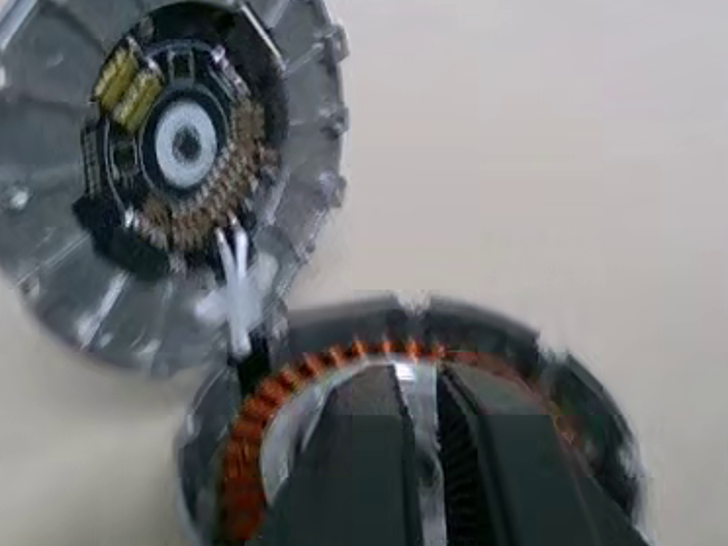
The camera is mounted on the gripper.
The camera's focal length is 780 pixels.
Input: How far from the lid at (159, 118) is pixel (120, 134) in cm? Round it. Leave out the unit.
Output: 1
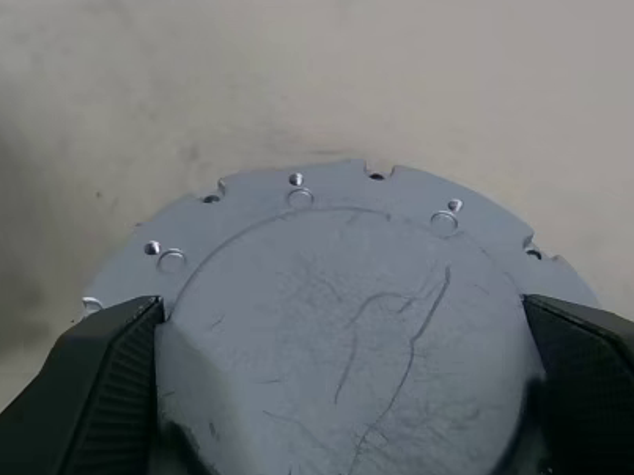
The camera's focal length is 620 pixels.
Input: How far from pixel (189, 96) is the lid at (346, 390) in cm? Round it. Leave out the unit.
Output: 10
